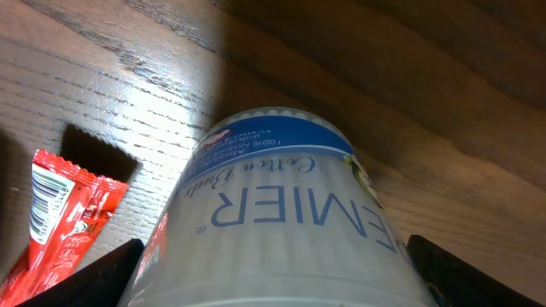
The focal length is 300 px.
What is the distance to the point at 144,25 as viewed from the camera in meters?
0.097

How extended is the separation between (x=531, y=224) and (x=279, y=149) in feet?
0.468

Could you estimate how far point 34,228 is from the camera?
4.63 inches

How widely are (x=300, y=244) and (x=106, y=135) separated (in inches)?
3.86

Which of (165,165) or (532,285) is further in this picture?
(532,285)

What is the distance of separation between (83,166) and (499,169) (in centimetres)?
17.6

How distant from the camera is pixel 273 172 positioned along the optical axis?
2.70 inches

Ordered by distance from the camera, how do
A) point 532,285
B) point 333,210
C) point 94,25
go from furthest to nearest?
1. point 532,285
2. point 94,25
3. point 333,210

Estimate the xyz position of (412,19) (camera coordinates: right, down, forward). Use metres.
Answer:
(0.045, -0.044, 0.097)

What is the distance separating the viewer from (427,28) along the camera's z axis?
3.86 inches

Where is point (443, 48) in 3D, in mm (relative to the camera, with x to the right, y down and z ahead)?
(58, -36, 101)

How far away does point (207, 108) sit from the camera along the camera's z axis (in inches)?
4.39

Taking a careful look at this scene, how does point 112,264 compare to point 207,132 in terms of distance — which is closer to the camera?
point 112,264

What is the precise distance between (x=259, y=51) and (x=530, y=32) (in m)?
0.090

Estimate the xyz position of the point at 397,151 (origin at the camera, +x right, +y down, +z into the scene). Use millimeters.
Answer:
(50, -1, 121)

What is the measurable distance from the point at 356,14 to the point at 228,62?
0.147ft

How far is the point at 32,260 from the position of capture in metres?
0.125

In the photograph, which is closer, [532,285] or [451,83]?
[451,83]

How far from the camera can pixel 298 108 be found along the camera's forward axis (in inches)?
4.39

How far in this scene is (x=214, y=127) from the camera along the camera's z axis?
0.364 ft

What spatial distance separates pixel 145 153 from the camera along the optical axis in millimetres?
121

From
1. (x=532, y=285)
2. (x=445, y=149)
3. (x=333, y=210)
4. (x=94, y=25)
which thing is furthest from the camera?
(x=532, y=285)

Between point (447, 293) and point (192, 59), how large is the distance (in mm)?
102
